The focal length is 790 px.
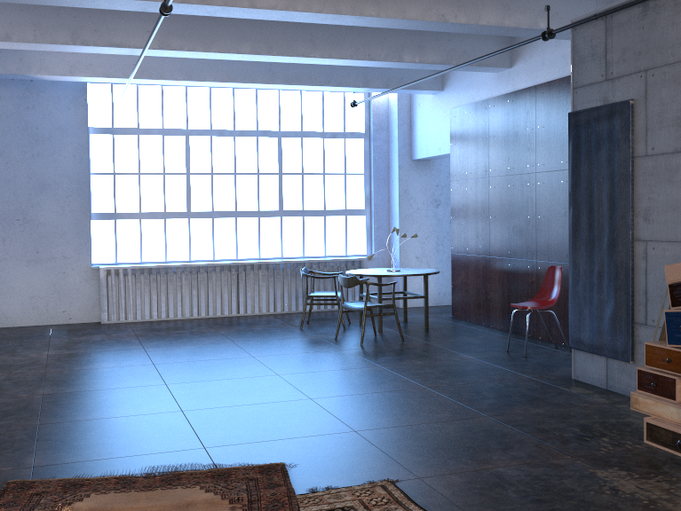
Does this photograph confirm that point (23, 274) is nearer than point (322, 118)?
Yes

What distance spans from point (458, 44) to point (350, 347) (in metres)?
4.06

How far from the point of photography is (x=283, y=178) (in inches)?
514

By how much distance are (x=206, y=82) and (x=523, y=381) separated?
6206mm

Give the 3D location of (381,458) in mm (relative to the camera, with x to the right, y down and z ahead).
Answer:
(266, 1317, 5132)

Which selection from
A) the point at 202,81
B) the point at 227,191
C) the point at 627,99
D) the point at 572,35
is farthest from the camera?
the point at 227,191

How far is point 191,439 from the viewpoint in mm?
5619

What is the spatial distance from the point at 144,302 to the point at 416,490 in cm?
833

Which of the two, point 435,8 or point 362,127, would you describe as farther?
point 362,127

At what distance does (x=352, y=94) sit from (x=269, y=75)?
8.38ft

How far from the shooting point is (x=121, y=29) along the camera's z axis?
8593 mm

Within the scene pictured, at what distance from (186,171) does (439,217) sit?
4.34m

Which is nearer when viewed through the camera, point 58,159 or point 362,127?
point 58,159

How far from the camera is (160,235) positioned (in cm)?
1244

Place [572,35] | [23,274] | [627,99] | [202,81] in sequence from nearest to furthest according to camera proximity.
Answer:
[627,99], [572,35], [202,81], [23,274]

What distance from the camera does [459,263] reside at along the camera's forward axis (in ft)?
38.4

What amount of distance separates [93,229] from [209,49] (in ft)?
14.4

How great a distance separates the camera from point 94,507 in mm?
4219

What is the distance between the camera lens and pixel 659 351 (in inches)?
213

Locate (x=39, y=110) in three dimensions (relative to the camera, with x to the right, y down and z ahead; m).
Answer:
(-4.50, -2.17, 11.67)

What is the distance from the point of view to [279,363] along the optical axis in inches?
334

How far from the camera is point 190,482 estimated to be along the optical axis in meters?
4.63

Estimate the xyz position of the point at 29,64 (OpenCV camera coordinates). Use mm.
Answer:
(-4028, -2479, 10113)
